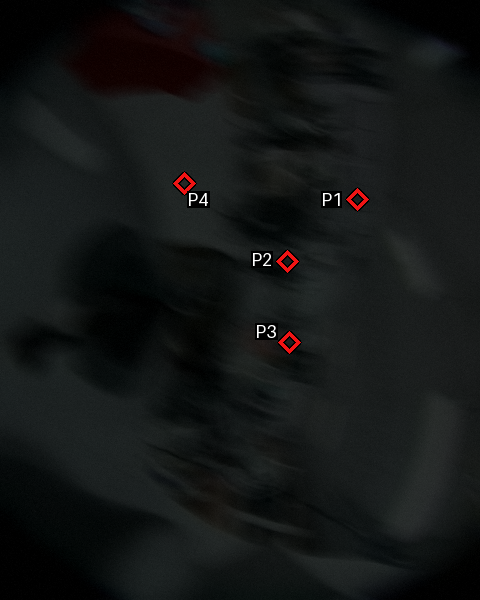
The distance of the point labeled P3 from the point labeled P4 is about 6.30m.
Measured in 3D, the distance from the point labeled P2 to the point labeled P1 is 7.61m.
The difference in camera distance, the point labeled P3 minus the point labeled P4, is 4.95m.
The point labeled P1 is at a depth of 5.50m.
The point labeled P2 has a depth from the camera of 2.86m.
